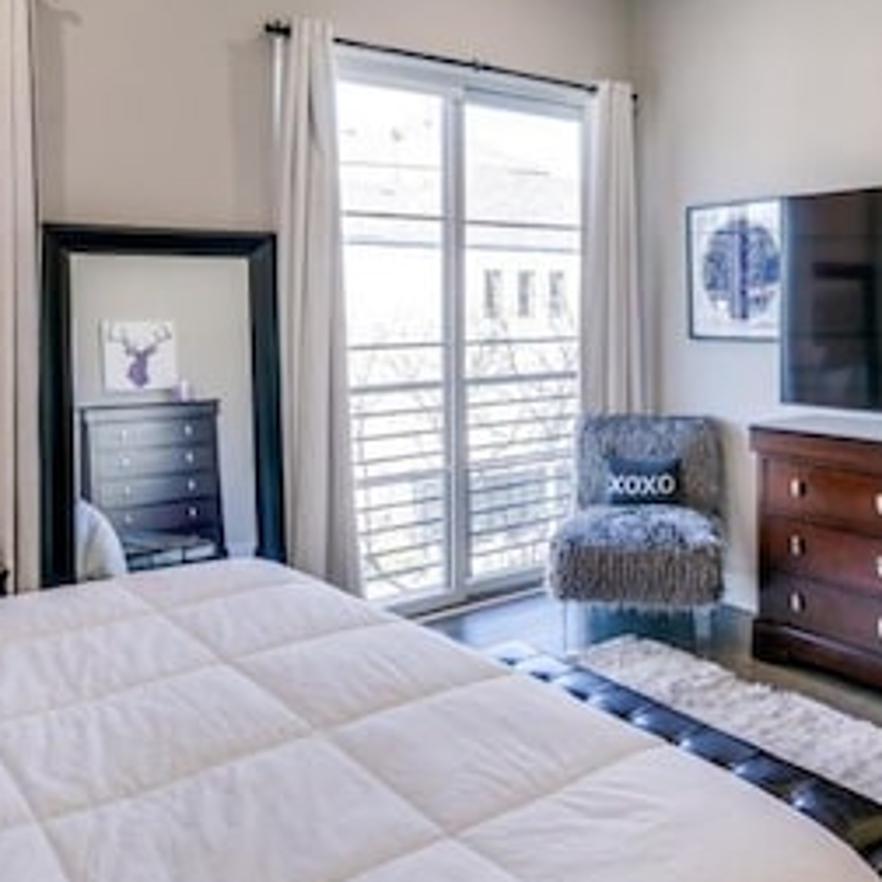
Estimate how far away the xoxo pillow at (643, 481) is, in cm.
426.6
